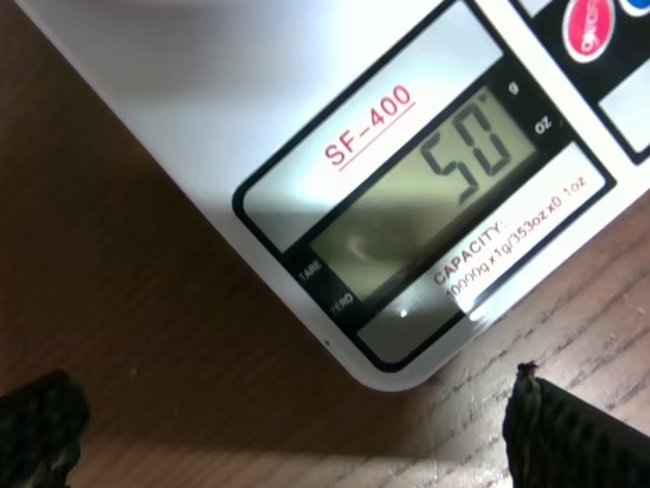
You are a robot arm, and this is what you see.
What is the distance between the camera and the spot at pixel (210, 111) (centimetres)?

10 centimetres

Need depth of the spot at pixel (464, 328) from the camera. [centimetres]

11 centimetres

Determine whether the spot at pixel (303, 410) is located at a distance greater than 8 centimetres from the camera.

yes

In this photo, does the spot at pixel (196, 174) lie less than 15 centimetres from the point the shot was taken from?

yes

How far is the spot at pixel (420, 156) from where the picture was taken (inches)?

4 inches

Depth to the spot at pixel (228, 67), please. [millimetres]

95 millimetres

